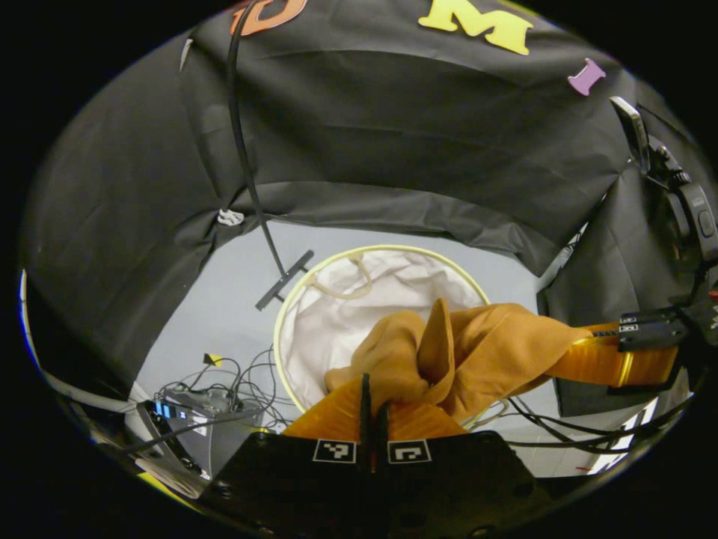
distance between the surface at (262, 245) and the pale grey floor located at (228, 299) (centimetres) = 30.5
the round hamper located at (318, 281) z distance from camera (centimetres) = 40.7
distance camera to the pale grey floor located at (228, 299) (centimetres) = 84.4
